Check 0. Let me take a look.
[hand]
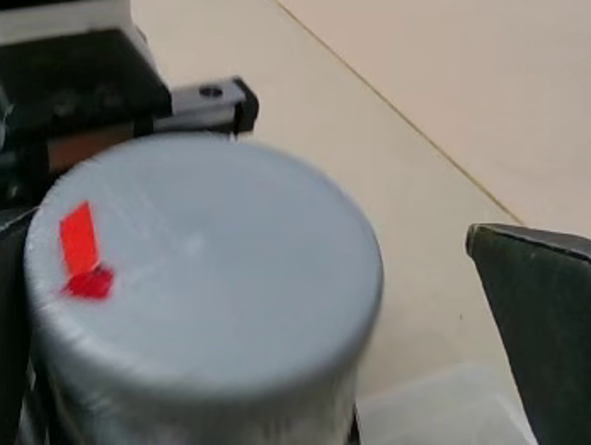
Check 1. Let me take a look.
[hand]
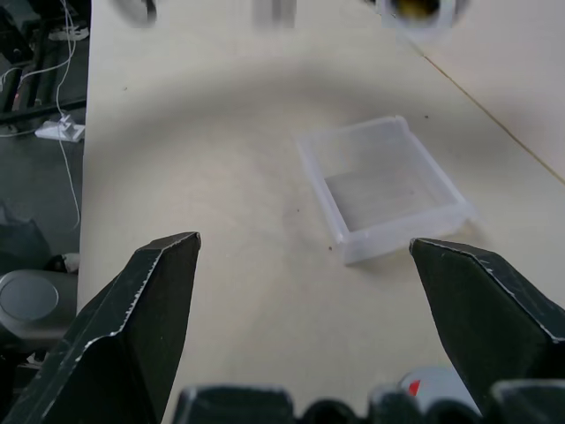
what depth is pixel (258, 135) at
33.5 cm
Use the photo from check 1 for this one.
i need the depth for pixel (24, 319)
35.5 cm
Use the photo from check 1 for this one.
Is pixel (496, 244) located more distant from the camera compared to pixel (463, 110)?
No
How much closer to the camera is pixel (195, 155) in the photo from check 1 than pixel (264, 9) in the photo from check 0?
23.3 cm
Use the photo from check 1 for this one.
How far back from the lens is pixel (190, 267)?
9.6 cm
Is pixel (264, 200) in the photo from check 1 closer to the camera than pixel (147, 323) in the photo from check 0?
No
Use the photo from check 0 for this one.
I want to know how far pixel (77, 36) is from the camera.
14.2 cm
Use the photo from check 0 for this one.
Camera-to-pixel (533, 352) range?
9.1 cm
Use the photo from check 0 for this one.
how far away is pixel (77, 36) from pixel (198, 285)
8.5 cm
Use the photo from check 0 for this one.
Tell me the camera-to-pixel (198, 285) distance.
8.2 cm
